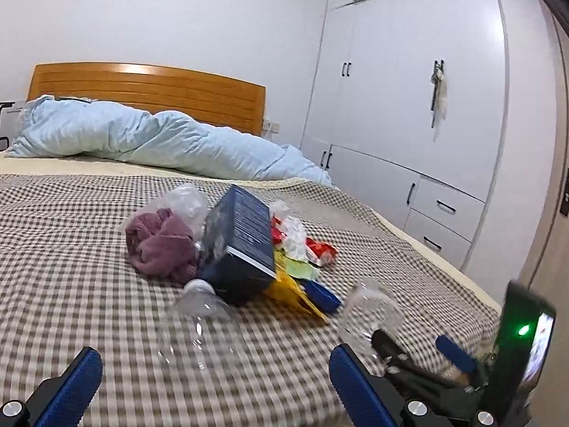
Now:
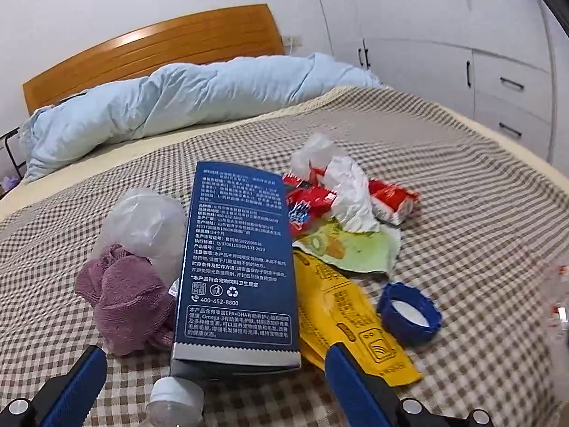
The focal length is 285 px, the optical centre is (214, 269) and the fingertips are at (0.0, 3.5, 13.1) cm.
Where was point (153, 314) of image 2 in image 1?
[186, 252]
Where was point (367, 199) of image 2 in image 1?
[304, 244]
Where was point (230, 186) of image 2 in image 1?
[247, 200]
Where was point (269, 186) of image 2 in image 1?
[264, 209]
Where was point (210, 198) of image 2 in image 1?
[239, 201]
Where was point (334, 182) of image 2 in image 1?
[286, 229]
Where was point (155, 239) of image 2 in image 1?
[194, 215]
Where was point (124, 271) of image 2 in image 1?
[178, 222]
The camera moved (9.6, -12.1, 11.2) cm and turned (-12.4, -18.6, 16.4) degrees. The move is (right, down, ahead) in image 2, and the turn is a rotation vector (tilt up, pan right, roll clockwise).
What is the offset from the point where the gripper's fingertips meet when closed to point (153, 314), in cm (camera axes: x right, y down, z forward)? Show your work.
Same point in image 1: (186, 252)
Lens distortion: small
With the camera's turn undone = (186, 252) rotated by (12.4, 18.6, -16.4) degrees = (266, 183)
Parallax in y = 183 - 314 = -131 px
Pixels from centre = 183 - 269 = -86 px
Depth = (focal length * move down - pixels from centre * move ahead) / parallax = (285 * (-12.1) - (-86) * 11.2) / (-131) = (-3448.5 - (-963.2)) / (-131) = -2485.3 / (-131) = 19.0 cm
Right of the camera = (x - centre x) * depth / focal length = (153 - 214) * 19.0 / 285 = -4.1 cm
Down from the camera = (y - centre y) * depth / focal length = (314 - 269) * 19.0 / 285 = 3.0 cm
From the fingertips = (right, down, depth) - fingertips = (-4.1, 3.0, 19.0) - (0.0, 3.5, 13.1) = (-4.1, -0.5, 5.9) cm
Between the fingers? no
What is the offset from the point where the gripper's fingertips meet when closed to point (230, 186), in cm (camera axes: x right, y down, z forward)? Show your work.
Same point in image 1: (247, 200)
Lens distortion: small
With the camera's turn undone = (247, 200) rotated by (12.4, 18.6, -16.4) degrees = (319, 98)
Parallax in x = 319 - 230 = 89 px
Pixels from centre = 319 - 214 = 105 px
Depth = (focal length * move right - pixels from centre * move ahead) / parallax = (285 * 9.6 - 105 * 11.2) / 89 = (2736 - 1176) / 89 = 1560 / 89 = 17.5 cm
Right of the camera: about 1.1 cm
Down from the camera: about -5.3 cm
From the fingertips = (right, down, depth) - fingertips = (1.1, -5.3, 17.5) - (0.0, 3.5, 13.1) = (1.1, -8.8, 4.4) cm
Between the fingers? no
